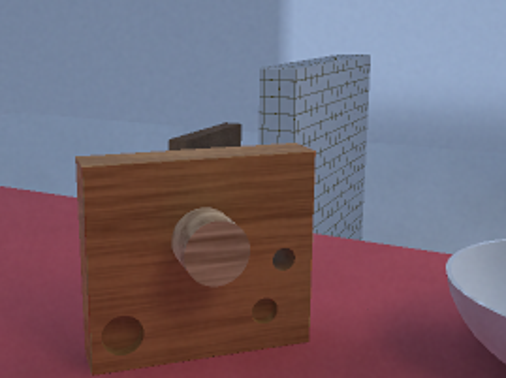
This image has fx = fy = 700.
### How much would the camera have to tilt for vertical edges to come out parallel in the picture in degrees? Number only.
14

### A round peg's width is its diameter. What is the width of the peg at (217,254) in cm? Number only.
3.8

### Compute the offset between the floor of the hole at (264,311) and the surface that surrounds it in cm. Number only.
0.7

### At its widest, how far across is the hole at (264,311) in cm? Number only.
1.7

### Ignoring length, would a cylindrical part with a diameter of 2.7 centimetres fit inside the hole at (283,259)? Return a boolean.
False

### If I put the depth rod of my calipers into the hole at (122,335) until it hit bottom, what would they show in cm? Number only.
0.9

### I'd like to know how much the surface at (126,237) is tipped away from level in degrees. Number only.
90

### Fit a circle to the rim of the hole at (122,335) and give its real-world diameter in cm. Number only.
2.5

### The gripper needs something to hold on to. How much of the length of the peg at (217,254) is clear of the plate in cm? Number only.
2.8

